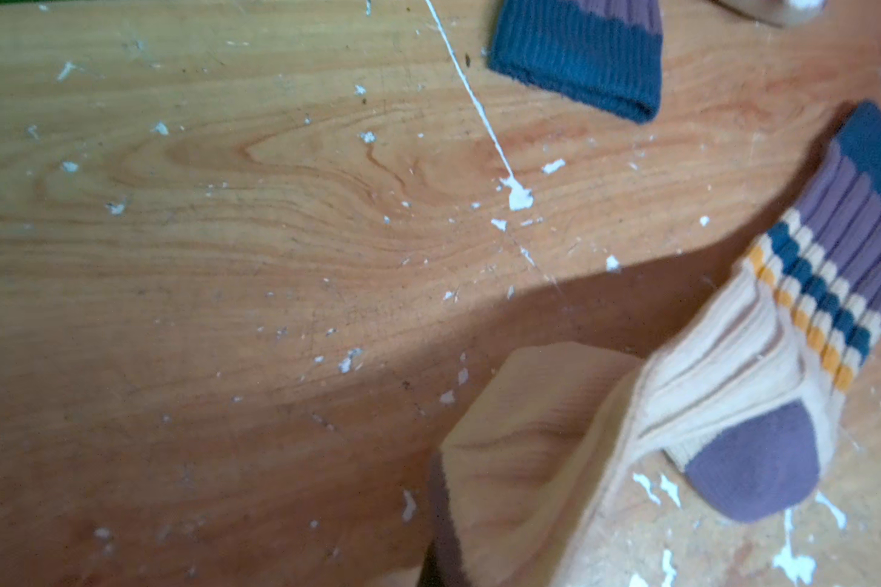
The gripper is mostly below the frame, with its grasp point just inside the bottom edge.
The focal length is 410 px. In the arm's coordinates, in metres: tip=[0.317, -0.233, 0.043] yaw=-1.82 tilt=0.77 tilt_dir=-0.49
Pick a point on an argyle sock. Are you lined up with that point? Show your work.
Argyle sock: pixel (578, 28)
Where the gripper would land if lowered straight down: (438, 539)
Gap right in the picture ≈ 0.052 m
Gap up in the picture ≈ 0.177 m
Picture right, in the arm's axes = (cos(yaw), sin(yaw)) = (cos(-1.82), sin(-1.82)) = (-0.247, -0.969)
Picture up, in the arm's axes = (-sin(yaw), cos(yaw)) = (0.969, -0.247)
Move = gap right × picture right + gap up × picture up = 0.052 × (-0.247, -0.969) + 0.177 × (0.969, -0.247) = (0.159, -0.094) m
New position = tip + move = (0.317, -0.233) + (0.159, -0.094) = (0.476, -0.327) m
Length of the move = √(0.159² + (-0.094)²) = 0.185 m
Lined up (within 0.02 m)? 0.185 ≥ 0.02, so no
